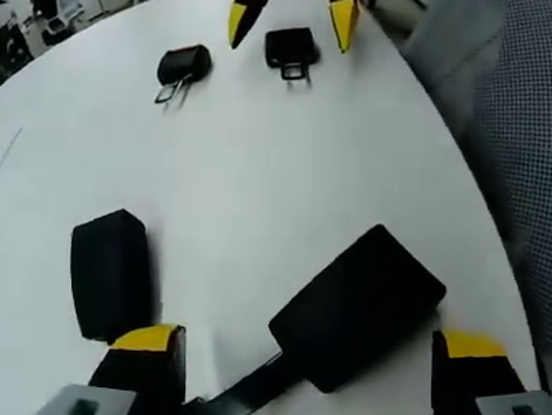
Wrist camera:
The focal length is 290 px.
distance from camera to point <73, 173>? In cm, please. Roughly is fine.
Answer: 22 cm
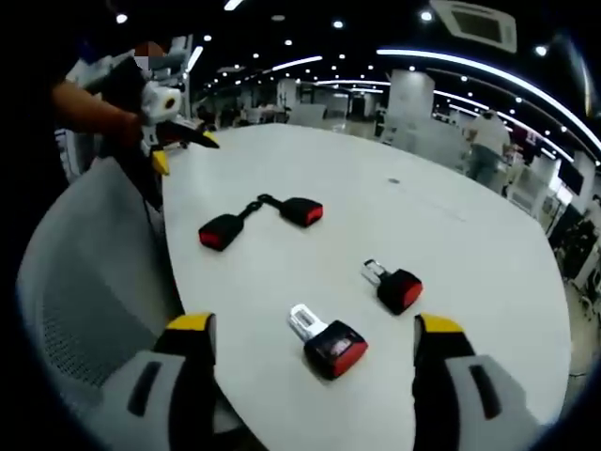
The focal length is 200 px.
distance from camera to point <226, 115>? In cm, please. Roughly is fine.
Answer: 458 cm
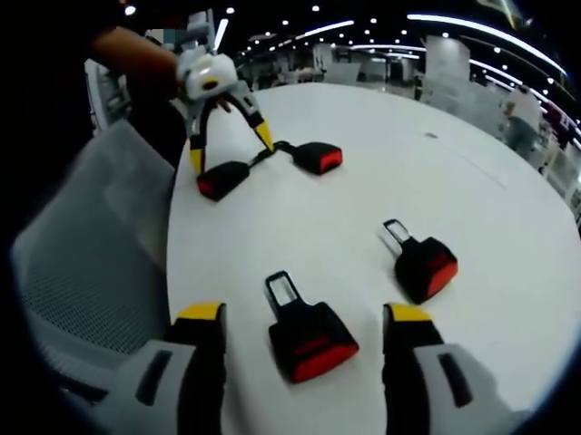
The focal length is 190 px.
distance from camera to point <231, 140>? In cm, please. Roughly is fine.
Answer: 44 cm
